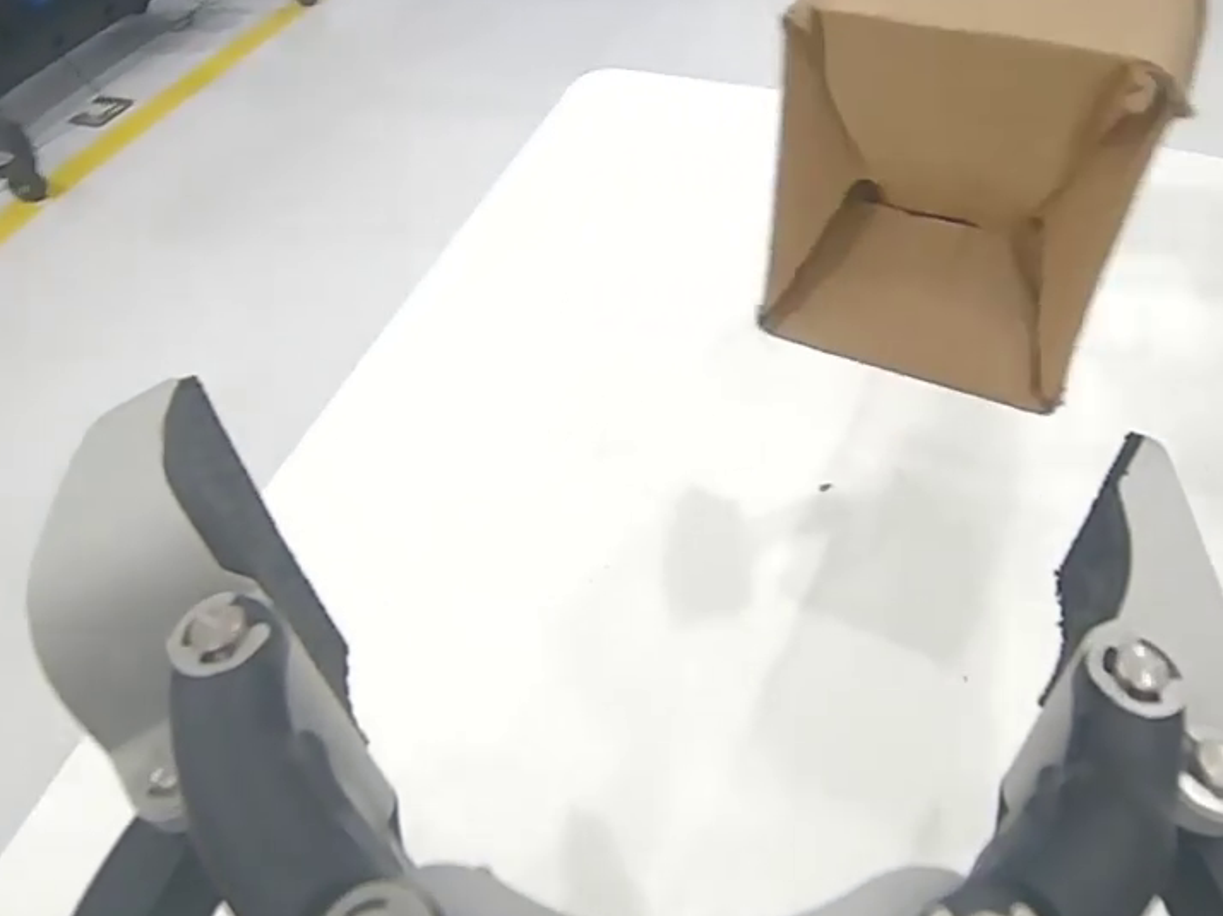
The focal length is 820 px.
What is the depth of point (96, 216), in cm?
161.2
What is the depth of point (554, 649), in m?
0.337
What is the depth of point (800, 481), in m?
0.393
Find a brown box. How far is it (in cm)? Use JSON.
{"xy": [972, 125], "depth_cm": 16.6}
